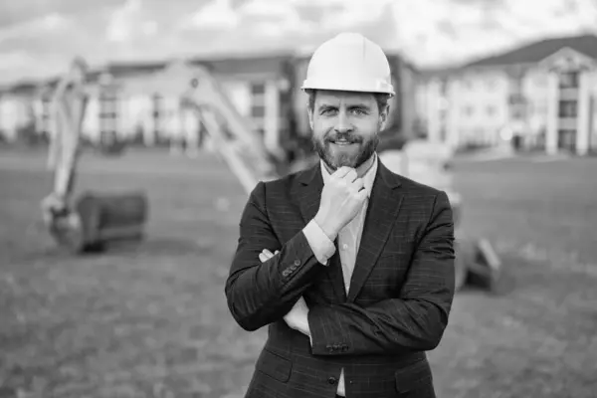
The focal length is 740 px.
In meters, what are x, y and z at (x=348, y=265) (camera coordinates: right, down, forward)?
(0.13, 0.18, 1.98)

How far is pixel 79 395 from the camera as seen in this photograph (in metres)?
4.94

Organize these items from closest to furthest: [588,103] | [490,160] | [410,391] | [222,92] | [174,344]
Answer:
[410,391], [174,344], [222,92], [490,160], [588,103]

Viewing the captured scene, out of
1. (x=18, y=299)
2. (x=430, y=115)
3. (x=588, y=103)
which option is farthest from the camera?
(x=430, y=115)

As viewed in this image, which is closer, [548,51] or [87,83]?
[87,83]

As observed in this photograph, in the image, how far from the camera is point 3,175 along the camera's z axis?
28453 mm

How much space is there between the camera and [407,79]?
9.00 meters

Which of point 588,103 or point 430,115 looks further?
point 430,115

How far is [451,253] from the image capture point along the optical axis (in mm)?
2070

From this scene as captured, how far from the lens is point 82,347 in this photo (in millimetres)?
6051

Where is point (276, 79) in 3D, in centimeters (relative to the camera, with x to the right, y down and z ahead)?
(-198, -1058, 6556)

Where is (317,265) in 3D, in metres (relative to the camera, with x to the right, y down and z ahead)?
(0.05, 0.16, 1.82)

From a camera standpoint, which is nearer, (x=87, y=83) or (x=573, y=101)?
(x=87, y=83)

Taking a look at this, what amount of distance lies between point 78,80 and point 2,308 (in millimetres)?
4808

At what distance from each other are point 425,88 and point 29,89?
37989mm

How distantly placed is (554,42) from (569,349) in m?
58.3

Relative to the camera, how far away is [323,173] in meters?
2.05

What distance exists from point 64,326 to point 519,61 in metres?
60.3

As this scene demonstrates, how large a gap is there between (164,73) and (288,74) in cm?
167

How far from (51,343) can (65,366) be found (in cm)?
69

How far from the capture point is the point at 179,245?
11906mm

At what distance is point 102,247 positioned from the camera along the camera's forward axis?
11336mm

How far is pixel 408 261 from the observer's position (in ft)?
6.57
